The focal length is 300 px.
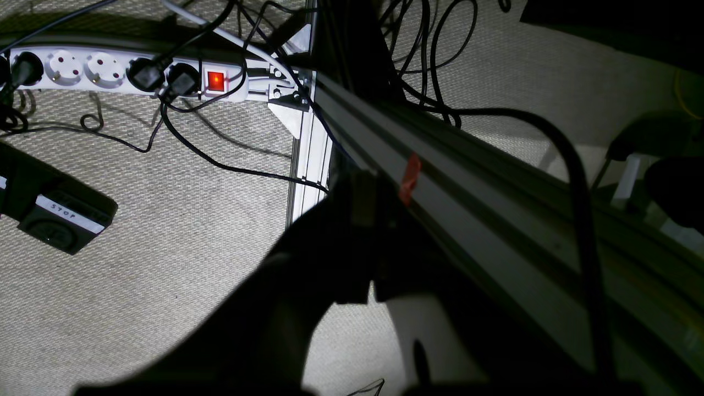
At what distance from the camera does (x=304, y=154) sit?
566 mm

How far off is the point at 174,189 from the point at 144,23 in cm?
26.6

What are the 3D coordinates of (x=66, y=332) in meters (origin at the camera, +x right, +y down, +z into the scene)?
(-0.617, 0.278, 0.620)

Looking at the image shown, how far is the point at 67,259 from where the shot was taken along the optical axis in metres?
0.544

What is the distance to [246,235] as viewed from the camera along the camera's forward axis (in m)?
0.645

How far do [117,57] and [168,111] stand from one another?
4.13 inches

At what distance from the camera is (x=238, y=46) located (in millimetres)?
433

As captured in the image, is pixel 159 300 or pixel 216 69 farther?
pixel 159 300

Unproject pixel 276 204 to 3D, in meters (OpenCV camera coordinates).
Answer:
(-0.170, 0.008, 0.629)

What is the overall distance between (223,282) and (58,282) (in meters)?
0.293

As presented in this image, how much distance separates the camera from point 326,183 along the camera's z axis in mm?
608

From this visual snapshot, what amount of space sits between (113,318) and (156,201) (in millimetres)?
316

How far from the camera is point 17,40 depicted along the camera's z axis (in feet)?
1.153

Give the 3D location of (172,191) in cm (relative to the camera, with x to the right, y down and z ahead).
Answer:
(-34.0, -1.8, 54.6)

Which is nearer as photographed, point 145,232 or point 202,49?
point 202,49

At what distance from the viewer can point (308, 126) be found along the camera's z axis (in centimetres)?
53.6

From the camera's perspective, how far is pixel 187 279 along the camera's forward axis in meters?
0.651

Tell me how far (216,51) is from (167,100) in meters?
0.103

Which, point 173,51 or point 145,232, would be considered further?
point 145,232

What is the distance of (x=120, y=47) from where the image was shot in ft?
1.265

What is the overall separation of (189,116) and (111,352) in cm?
60.1
